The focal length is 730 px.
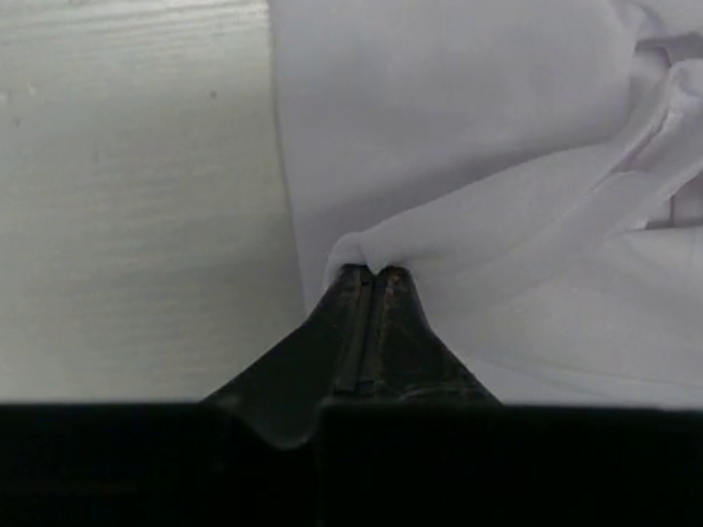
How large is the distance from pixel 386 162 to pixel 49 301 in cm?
10.0

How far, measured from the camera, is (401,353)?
0.098 metres

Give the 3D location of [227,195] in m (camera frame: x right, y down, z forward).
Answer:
(-0.034, -0.019, 0.202)

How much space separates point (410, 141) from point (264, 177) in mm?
42

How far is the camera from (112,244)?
202mm

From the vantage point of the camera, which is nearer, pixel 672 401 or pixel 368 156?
pixel 368 156

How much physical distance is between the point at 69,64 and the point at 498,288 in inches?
5.07

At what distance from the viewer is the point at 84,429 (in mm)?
36

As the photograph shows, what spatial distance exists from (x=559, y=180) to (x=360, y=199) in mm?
55

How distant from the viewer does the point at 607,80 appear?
0.656 feet

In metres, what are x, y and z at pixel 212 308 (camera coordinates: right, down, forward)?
(-0.039, 0.012, 0.210)

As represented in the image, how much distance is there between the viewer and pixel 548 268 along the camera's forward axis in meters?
0.204

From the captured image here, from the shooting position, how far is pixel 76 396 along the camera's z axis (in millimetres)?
214

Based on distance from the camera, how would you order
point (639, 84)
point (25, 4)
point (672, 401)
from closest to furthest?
point (25, 4) → point (639, 84) → point (672, 401)

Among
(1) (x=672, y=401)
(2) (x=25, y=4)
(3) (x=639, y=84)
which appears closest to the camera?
(2) (x=25, y=4)

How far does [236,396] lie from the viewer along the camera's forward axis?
8.5cm

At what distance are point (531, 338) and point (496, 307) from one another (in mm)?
16

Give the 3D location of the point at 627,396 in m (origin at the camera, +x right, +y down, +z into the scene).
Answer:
(0.086, 0.041, 0.223)

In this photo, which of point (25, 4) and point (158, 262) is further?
point (158, 262)

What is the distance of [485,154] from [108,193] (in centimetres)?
10.4

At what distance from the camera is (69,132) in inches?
7.59

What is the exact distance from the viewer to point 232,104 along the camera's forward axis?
19.5 cm

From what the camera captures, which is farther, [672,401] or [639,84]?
[672,401]
